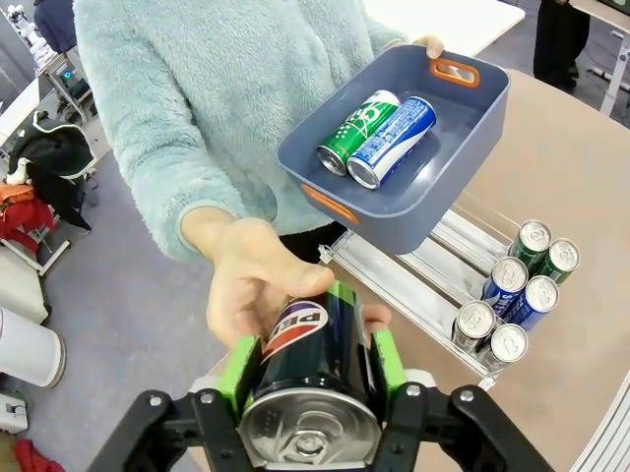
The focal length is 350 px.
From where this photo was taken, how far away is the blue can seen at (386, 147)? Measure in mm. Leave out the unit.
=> 407
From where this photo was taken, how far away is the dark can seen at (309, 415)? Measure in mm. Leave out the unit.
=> 100
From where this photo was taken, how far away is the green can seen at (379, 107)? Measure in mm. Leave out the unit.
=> 443
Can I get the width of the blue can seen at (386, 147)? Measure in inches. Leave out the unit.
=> 1.9
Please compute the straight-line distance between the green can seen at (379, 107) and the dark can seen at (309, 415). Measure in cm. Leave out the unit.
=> 42.1
